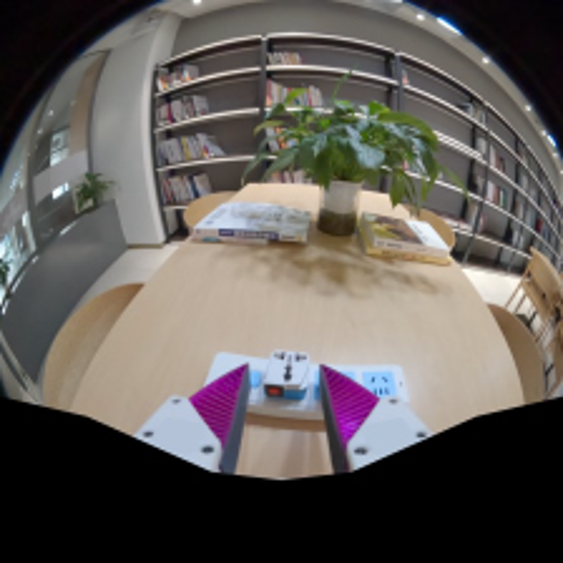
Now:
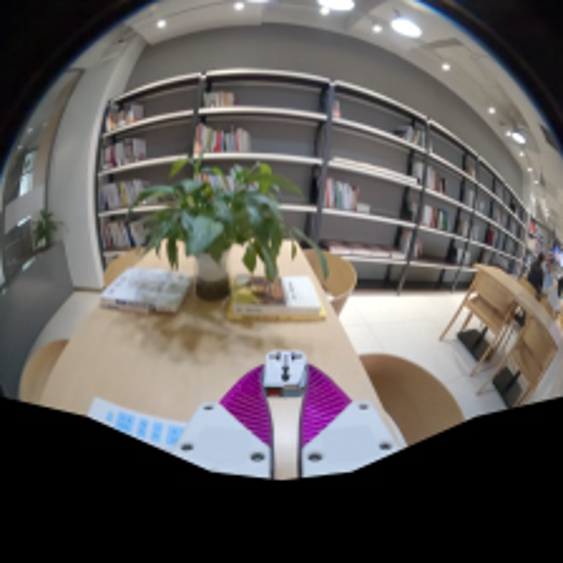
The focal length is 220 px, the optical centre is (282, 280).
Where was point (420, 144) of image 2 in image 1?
[482, 122]
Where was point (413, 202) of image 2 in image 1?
[478, 176]
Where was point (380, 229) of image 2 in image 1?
[450, 198]
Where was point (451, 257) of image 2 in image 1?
[507, 238]
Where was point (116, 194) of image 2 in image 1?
[178, 149]
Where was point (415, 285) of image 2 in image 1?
[477, 260]
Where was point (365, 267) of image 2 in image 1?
hidden
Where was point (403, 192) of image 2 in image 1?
[469, 164]
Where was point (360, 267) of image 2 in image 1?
hidden
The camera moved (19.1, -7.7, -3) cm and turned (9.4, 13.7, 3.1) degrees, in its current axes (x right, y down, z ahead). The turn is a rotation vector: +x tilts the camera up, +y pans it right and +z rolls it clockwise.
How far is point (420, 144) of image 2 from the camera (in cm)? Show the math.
In image 1: (482, 122)
Lens distortion: too large to triangulate
Depth: about 156.2 cm
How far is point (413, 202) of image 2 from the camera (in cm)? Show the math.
In image 1: (478, 176)
Lens distortion: too large to triangulate
Depth: about 194.7 cm
